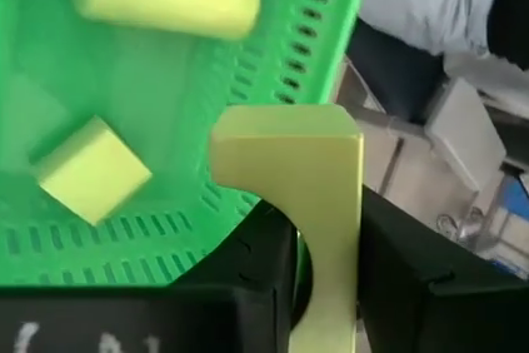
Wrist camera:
[request] If the gripper is at the image centre, which way, left or right, must it move in the image to get away from the yellow cube seen at [91, 168]?
[A] right
[B] left
[reply] A
[request] In a re-render with exponential distance fog, which would show weaker contrast, the yellow arch block seen at [295, 158] or the yellow cube seen at [91, 168]?
[A] the yellow cube
[B] the yellow arch block
[reply] A
[request] If you subtract the horizontal image position of the yellow arch block seen at [295, 158] from that of the yellow cube seen at [91, 168], measured from the left edge, is the result positive?
[A] yes
[B] no
[reply] B
[request] If a background remover erased everything farther away than the nearer of the yellow arch block seen at [295, 158] and the yellow cube seen at [91, 168], would the yellow arch block seen at [295, 158] be erased?
[A] no
[B] yes
[reply] A
